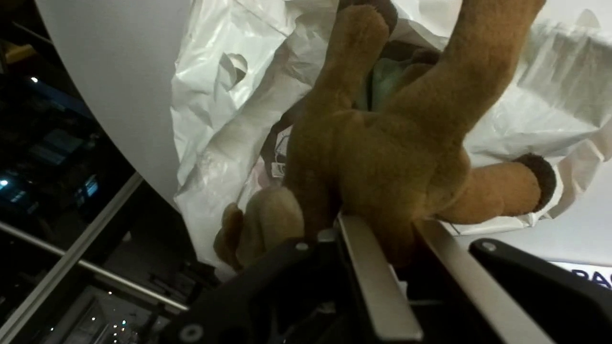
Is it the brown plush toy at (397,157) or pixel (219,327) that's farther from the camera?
the brown plush toy at (397,157)

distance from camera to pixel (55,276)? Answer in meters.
approx. 1.475 meters

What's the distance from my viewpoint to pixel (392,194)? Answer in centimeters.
approx. 12.3 centimeters

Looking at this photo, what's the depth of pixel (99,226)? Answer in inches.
approx. 63.4 inches

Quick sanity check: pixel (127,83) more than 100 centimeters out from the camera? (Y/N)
N

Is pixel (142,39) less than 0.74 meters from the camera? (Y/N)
Y

